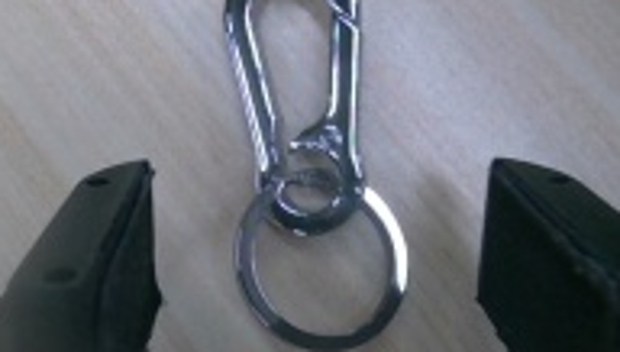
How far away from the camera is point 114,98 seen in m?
0.124

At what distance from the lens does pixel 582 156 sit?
125 millimetres

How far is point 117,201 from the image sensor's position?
8.3 cm

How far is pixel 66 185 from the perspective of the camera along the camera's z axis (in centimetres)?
12.4

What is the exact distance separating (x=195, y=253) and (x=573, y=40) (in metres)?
0.076

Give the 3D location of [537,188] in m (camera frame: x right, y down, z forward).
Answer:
(0.027, 0.002, 0.088)

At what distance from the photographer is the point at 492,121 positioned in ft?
0.411

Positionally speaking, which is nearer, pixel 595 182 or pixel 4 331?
pixel 4 331

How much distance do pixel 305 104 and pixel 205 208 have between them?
2.6cm

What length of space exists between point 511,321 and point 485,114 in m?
0.045

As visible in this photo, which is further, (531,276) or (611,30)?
(611,30)

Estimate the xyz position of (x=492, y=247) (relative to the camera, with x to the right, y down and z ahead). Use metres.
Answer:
(0.024, 0.009, 0.095)

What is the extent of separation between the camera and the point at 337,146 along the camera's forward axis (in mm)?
123

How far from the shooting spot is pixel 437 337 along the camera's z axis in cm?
12.4

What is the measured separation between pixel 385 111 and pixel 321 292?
0.034 meters

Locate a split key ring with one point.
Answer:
[305,159]

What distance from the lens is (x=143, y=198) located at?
8.9cm
